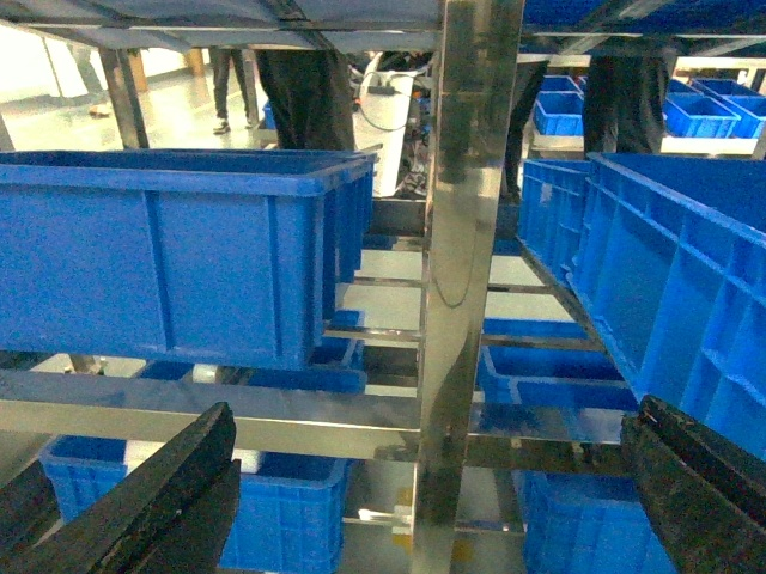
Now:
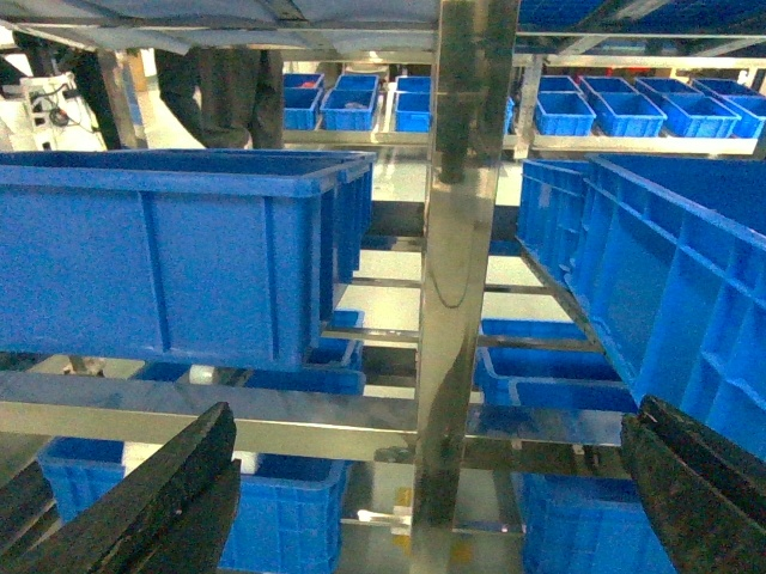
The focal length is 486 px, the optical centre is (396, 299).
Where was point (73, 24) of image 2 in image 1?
[75, 24]
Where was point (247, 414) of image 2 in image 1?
[250, 412]
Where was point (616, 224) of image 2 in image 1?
[618, 223]
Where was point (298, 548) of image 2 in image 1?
[300, 547]
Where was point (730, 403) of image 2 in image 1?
[730, 400]
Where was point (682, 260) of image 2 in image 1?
[683, 257]
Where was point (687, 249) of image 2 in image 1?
[688, 247]
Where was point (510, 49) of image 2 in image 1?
[513, 50]
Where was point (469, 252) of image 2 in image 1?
[472, 252]
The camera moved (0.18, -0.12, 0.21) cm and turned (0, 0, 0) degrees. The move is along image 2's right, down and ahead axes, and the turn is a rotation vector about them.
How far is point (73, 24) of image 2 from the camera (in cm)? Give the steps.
Match in image 1: (75, 24)
Lens distortion: small
Without the rotation = (75, 24) rotated by (0, 0, 0) degrees = (75, 24)
Shift in x = 75 - 73 = 2 px, too small to triangulate
Depth by eye ≈ 73.9 cm
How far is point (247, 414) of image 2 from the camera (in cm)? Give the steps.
Match in image 1: (250, 412)
Lens distortion: small
Without the rotation = (250, 412) rotated by (0, 0, 0) degrees = (250, 412)
Shift in x = 250 - 247 = 3 px, too small to triangulate
Depth by eye ≈ 40.1 cm
